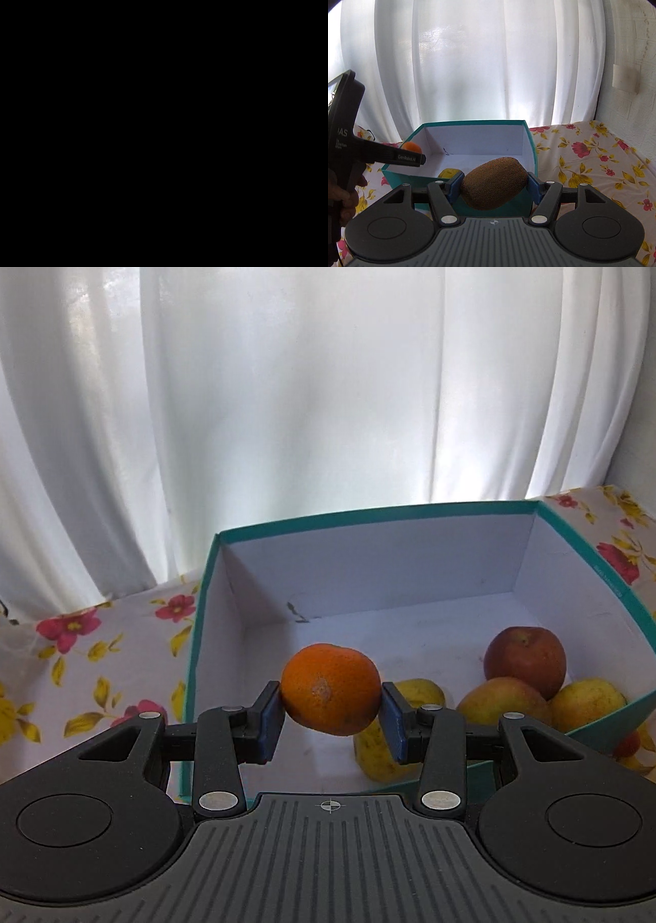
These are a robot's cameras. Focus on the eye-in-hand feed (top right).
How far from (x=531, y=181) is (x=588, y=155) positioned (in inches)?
15.25

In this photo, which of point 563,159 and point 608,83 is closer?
point 563,159

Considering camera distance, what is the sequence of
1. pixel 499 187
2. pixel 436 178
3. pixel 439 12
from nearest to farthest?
1. pixel 499 187
2. pixel 436 178
3. pixel 439 12

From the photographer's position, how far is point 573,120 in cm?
58.9

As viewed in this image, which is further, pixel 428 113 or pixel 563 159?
pixel 428 113

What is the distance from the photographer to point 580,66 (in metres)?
0.458

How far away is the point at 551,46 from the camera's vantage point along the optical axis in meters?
0.403

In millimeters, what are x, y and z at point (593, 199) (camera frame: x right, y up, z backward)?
(55, -34, -67)

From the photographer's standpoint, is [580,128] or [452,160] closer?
[452,160]

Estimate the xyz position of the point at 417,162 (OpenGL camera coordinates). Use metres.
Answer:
(-0.097, -0.030, -0.176)

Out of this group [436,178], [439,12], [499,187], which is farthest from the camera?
[439,12]

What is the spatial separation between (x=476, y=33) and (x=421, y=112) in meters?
0.310

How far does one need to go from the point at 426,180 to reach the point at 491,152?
23.8cm

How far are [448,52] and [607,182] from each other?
1.878 ft

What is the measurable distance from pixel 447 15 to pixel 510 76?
287mm

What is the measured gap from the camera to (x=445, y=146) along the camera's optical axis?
0.438 metres

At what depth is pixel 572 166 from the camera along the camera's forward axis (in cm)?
37.0

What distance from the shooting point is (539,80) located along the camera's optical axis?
0.474m

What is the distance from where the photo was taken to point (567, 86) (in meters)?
0.484

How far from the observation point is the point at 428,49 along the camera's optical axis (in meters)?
0.374

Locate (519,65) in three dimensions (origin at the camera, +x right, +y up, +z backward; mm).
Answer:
(81, 232, -444)

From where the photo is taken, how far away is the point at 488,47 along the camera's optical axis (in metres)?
0.407
